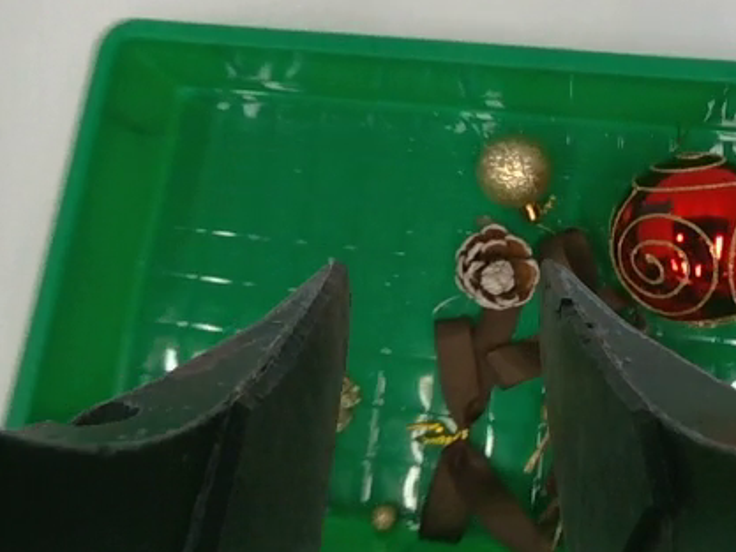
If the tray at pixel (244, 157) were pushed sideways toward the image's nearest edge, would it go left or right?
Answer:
Left.
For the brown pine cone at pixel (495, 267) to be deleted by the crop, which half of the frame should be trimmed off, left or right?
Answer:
Right.
